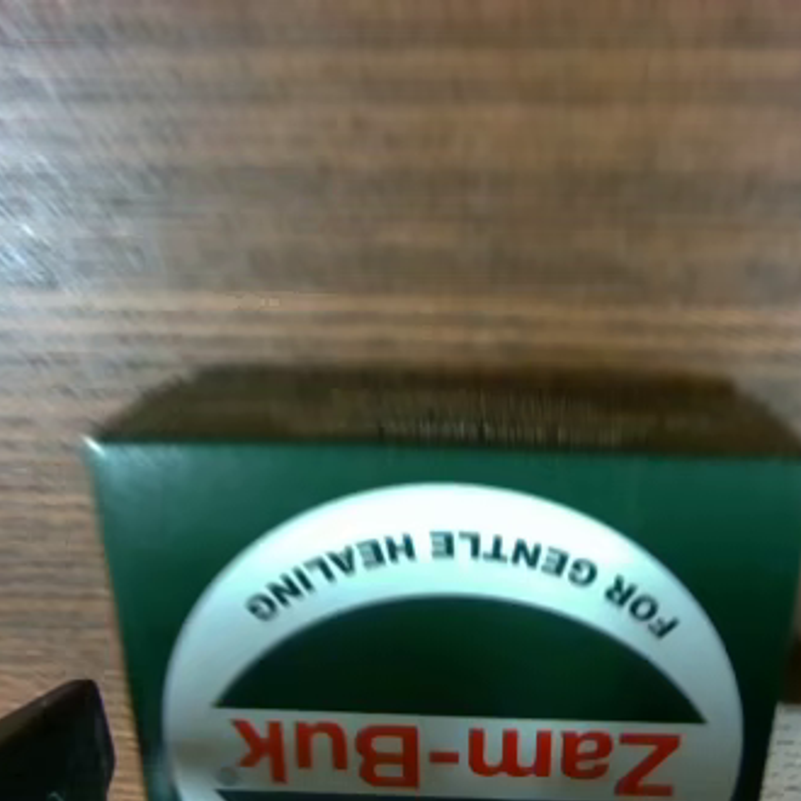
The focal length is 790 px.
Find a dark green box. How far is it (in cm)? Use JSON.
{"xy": [457, 566], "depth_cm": 7.1}
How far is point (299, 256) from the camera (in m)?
0.090
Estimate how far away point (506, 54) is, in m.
0.083
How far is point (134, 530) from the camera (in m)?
0.072
